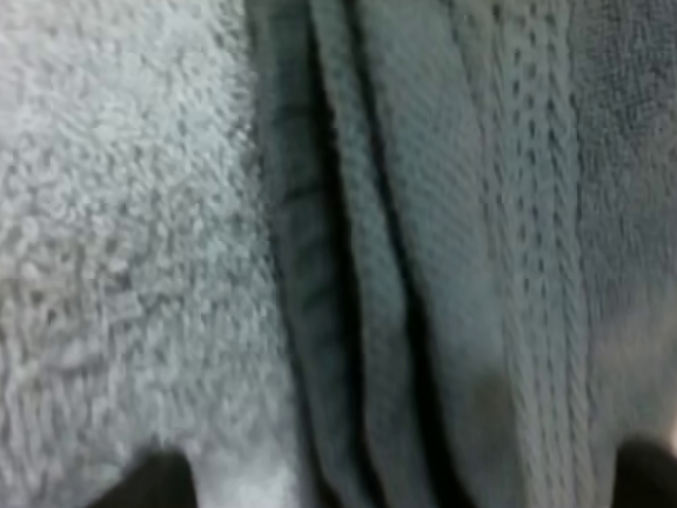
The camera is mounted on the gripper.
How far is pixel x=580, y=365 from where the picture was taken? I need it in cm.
Maybe 13.3 cm.
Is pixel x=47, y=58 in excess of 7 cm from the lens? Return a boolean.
true
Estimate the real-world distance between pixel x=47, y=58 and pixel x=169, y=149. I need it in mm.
Roughly 20 mm.
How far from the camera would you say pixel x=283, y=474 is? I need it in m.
It's 0.132 m away.
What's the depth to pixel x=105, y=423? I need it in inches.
Its depth is about 4.1 in.
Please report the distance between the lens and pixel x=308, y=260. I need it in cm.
It's roughly 10.3 cm from the lens.
